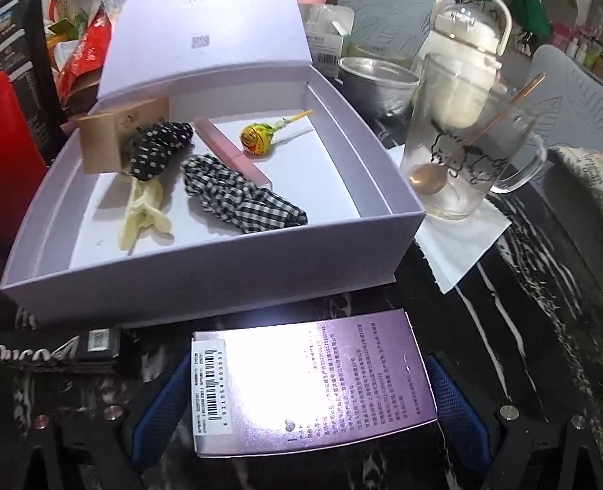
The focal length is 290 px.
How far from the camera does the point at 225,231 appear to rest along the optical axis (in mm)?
178

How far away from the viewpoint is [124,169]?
0.173m

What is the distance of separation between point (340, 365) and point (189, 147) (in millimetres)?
225

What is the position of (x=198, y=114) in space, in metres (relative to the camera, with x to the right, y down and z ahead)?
(-0.106, -0.137, 0.261)

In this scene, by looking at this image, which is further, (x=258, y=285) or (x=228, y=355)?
(x=258, y=285)

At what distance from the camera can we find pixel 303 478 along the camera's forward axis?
0.323 feet

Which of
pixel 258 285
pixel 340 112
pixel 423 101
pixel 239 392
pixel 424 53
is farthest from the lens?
pixel 424 53

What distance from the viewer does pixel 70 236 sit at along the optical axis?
0.161 meters

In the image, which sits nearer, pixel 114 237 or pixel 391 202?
pixel 391 202

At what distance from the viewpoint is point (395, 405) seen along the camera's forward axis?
0.088 meters

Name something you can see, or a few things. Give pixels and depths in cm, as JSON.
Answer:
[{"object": "open lilac gift box", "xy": [226, 277], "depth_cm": 12.3}, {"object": "pale flower stem", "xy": [142, 216], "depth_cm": 16.8}, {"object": "pink stick", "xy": [230, 151], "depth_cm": 21.3}, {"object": "lollipop", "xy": [258, 139], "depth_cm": 21.6}, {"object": "shiny purple carton", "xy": [314, 384], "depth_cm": 9.4}, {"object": "brown card", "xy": [118, 135], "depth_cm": 15.6}]

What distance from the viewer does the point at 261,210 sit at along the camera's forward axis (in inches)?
6.32

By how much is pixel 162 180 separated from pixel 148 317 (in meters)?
0.121

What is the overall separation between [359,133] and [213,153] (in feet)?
0.405

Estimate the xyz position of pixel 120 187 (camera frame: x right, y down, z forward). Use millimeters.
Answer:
(-152, -51, 203)

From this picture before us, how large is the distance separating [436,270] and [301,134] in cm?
17.0

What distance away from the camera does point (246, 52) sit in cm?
23.6

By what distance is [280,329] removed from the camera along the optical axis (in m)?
0.109
